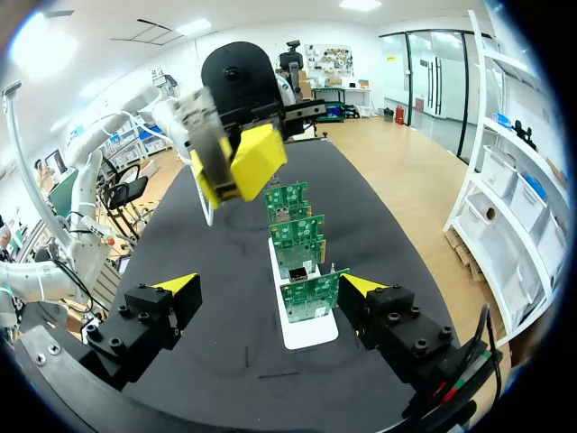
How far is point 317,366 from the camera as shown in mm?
193

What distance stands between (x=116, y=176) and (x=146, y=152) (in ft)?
9.172

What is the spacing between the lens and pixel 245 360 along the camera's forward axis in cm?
21.2

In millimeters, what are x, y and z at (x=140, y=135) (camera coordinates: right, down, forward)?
(-3270, -1800, 3417)

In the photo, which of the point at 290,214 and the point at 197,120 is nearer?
the point at 197,120

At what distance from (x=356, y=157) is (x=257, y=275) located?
88.13 inches

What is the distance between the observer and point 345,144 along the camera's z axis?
8.189 ft

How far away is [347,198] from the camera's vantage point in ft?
1.505

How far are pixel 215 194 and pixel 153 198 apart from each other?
8.572 ft

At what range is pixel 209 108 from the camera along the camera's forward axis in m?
0.068

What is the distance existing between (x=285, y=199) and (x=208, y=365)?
0.288 m

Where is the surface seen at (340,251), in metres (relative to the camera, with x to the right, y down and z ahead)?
(0.120, 0.076, 0.344)

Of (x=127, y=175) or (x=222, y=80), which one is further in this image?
(x=127, y=175)

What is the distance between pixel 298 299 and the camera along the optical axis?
0.579 feet

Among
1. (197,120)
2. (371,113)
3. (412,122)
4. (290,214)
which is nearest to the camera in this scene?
(197,120)

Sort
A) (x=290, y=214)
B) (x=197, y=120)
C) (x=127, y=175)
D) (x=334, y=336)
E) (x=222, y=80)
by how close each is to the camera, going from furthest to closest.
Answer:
(x=127, y=175) > (x=290, y=214) > (x=334, y=336) > (x=222, y=80) > (x=197, y=120)

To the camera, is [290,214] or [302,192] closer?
[302,192]

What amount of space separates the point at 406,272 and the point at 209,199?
0.343 m

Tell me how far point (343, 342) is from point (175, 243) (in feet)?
1.395

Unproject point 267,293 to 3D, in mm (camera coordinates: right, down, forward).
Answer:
(-17, 139, 302)

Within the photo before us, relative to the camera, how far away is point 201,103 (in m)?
0.065

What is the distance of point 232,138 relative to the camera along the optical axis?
15.5 cm

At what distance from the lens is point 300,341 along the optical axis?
8.83 inches
